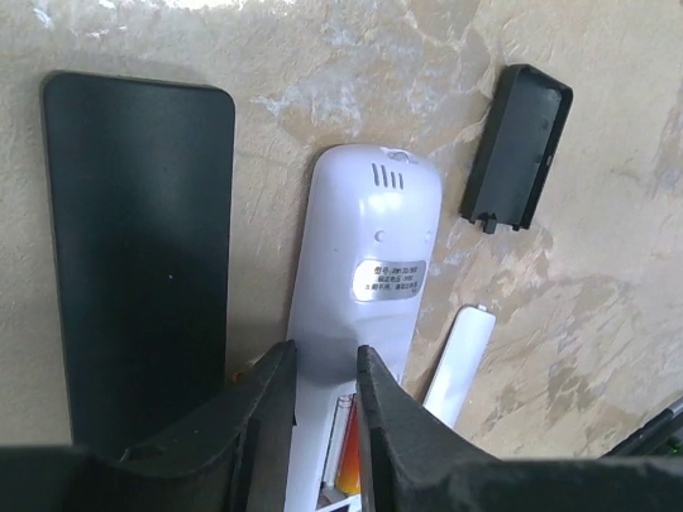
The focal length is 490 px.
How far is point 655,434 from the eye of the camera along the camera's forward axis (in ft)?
1.396

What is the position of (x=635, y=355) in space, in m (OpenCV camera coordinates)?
(0.213, 0.072, 0.347)

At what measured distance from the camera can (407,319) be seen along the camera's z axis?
0.503ft

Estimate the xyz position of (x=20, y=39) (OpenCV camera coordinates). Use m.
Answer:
(-0.061, -0.041, 0.096)

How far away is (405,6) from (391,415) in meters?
0.113

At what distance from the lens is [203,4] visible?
0.369ft

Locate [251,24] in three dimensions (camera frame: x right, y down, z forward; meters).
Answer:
(-0.022, -0.055, 0.120)

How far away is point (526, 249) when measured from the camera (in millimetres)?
219

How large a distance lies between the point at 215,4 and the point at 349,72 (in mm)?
40

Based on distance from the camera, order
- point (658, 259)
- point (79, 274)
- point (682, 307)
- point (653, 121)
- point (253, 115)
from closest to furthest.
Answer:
point (79, 274) → point (253, 115) → point (653, 121) → point (658, 259) → point (682, 307)

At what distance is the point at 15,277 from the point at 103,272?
2.0cm

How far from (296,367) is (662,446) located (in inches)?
16.88

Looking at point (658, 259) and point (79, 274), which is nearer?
point (79, 274)

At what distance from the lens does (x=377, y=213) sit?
0.429 ft

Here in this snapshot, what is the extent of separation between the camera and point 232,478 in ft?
0.225

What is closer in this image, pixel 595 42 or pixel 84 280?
pixel 84 280

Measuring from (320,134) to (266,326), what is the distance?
59mm

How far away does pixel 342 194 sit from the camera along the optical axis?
0.426ft

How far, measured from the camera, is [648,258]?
30.1cm

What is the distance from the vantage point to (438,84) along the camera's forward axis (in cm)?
15.8

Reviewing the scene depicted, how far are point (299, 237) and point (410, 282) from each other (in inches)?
1.41

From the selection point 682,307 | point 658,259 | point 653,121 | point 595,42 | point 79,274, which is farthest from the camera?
point 682,307

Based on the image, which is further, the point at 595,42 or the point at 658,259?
the point at 658,259
